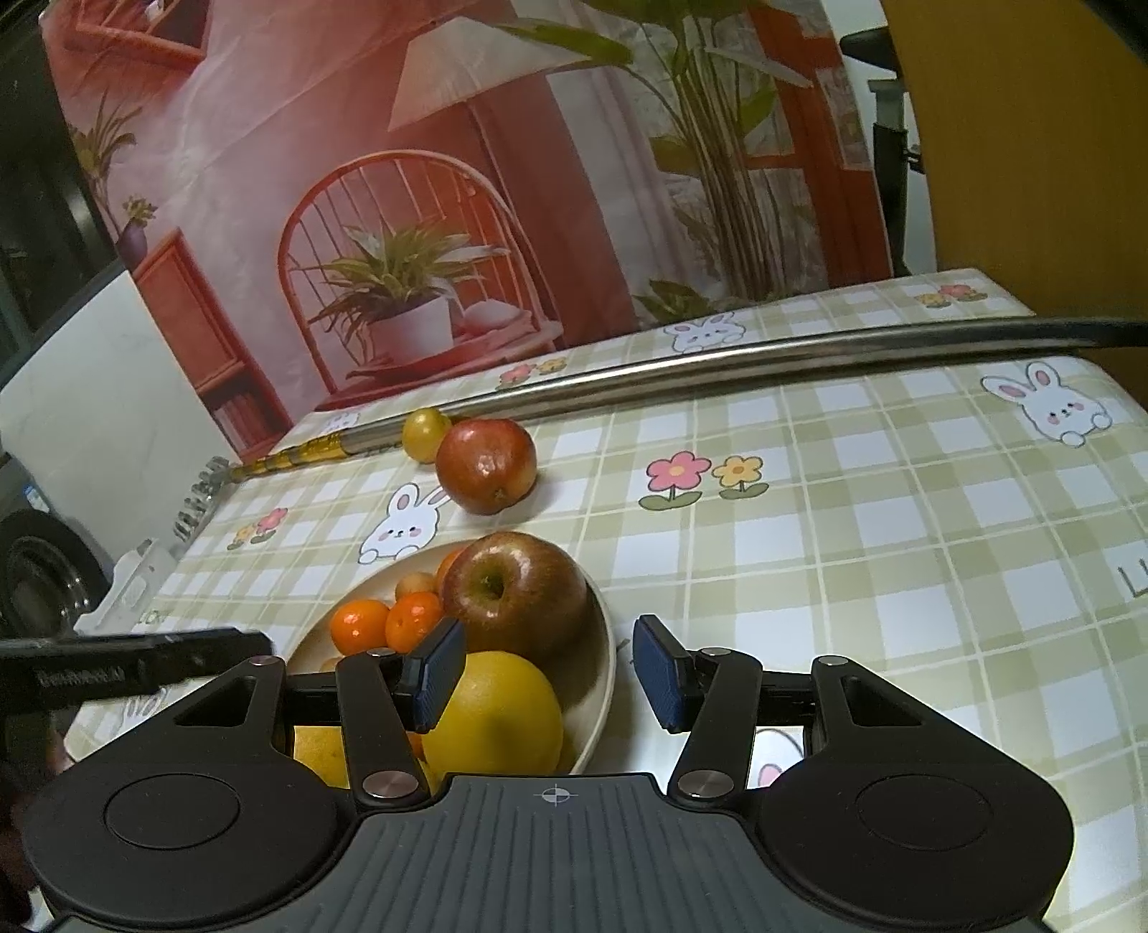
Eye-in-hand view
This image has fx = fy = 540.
(1) Please work out how wide the red apple located at (484, 461) is. Use mm. Roughly is fine.
Solution: 69 millimeters
(2) Please identify which of the small yellow fruit located at (424, 429) and the metal rod located at (990, 338) is nearest the camera.
Solution: The metal rod
